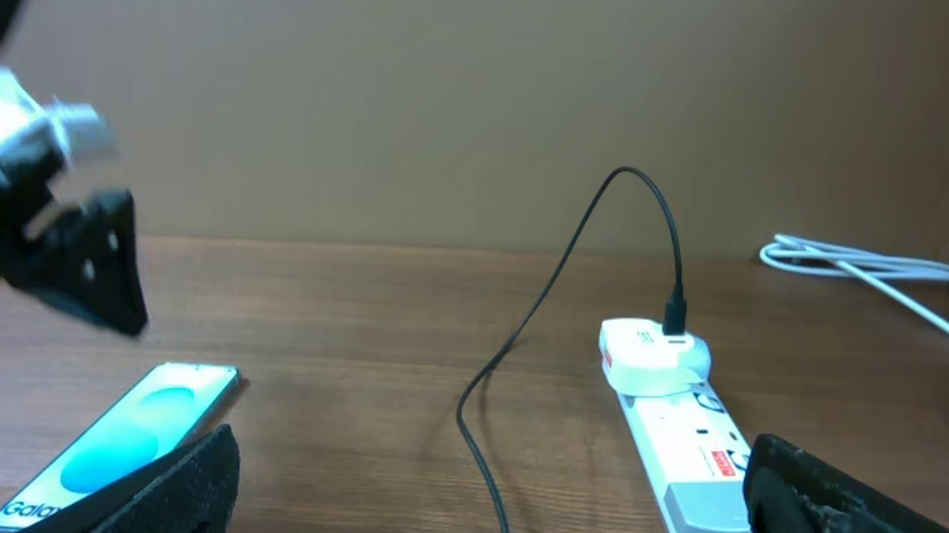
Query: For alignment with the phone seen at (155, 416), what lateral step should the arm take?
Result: left: 22.9 centimetres
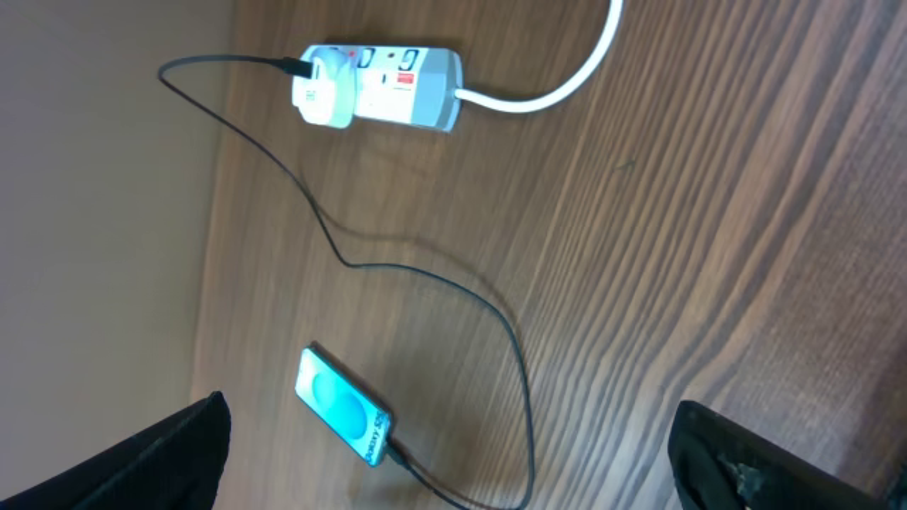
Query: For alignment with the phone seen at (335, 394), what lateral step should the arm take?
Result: left: 12.8 centimetres
